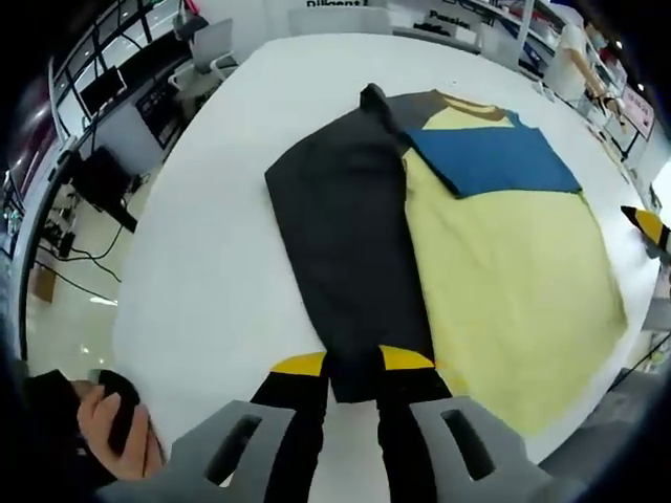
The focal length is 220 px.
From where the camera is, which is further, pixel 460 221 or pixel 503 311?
pixel 460 221

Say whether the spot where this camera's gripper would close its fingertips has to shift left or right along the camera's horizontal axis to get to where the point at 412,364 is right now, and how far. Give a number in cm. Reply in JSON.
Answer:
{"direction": "right", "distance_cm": 3.5}

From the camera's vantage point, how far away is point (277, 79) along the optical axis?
0.981 feet

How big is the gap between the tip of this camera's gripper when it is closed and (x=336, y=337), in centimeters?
0.3

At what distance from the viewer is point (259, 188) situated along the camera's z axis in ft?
0.589

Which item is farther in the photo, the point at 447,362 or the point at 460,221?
the point at 460,221

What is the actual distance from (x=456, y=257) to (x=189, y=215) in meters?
0.231

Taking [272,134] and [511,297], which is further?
[272,134]

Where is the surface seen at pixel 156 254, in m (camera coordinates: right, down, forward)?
(-0.172, 0.002, 0.155)

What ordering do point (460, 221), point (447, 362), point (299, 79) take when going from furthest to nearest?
point (299, 79) > point (460, 221) > point (447, 362)

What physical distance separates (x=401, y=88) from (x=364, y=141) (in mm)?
183

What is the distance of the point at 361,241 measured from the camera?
0.153 meters

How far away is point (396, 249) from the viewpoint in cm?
15.0

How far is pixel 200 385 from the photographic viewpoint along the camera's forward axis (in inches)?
4.38

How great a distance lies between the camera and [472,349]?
0.391 feet

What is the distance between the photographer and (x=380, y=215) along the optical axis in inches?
6.32

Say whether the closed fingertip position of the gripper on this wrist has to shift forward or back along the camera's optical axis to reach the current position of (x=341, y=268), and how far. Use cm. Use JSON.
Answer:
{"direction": "forward", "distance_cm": 2.1}

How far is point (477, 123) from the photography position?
0.227m

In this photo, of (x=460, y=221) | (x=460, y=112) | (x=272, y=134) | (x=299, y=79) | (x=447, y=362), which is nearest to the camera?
(x=447, y=362)

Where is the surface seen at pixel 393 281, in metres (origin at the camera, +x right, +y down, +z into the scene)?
(0.034, 0.019, 0.141)

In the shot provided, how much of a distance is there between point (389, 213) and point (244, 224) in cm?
11.2

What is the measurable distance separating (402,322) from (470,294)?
0.055m

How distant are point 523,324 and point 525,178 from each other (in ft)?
0.566

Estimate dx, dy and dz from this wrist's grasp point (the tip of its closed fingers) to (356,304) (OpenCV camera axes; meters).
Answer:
(0.013, -0.018, 0.011)

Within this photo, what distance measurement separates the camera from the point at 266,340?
127 mm

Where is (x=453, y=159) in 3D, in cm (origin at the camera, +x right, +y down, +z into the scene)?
(11.1, -9.0, 18.5)

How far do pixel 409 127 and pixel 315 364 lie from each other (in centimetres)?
23.3
